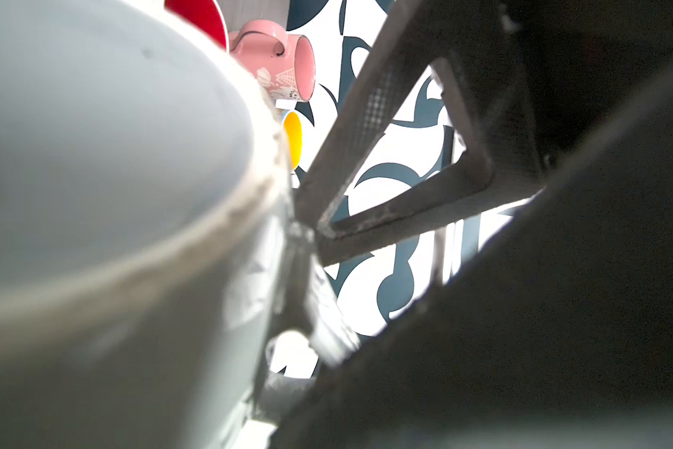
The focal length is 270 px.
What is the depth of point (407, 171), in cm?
59.4
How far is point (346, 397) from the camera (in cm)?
4.2
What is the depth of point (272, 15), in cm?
52.9
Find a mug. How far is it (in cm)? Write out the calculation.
Location: (275, 55)
Endpoints: (256, 78), (302, 35)
Size in the image = √((302 − 256)² + (78 − 35)²) = 63 px
Actual size ≈ 8.7 cm
Depth = focal length × actual size ÷ size in the image = 270 × 8.7 ÷ 63 = 37.3 cm
